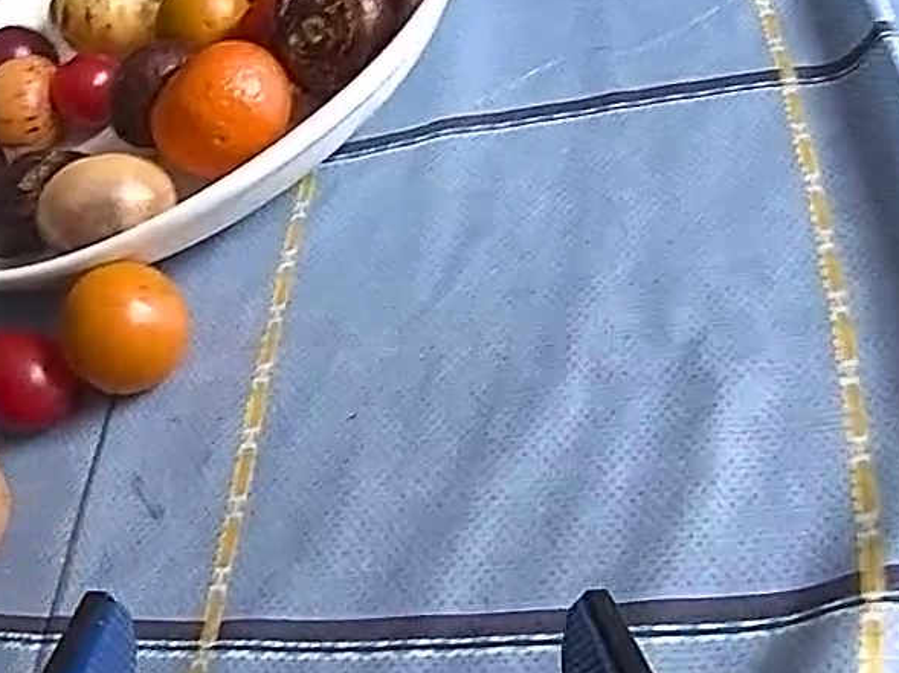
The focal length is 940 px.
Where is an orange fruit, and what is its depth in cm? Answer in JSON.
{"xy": [223, 107], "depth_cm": 27.5}
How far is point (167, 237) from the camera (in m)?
0.268
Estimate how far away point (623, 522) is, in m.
0.205
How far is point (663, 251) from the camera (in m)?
0.241
